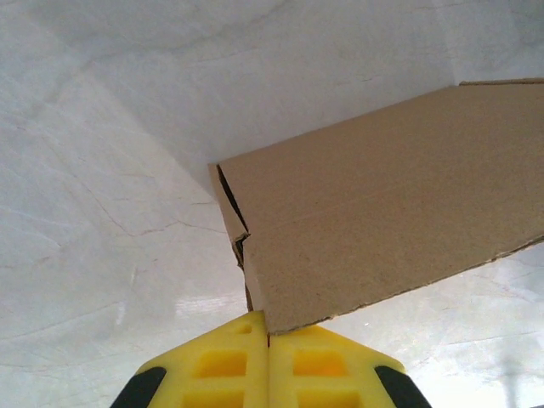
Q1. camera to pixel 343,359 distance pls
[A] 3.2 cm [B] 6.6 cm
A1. B

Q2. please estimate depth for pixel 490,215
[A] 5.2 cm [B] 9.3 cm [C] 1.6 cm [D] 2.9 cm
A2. B

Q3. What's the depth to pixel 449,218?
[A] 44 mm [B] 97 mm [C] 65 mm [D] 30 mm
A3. B

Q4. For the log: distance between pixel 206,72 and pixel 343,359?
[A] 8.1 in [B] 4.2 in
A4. A

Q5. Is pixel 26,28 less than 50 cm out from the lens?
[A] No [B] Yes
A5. B

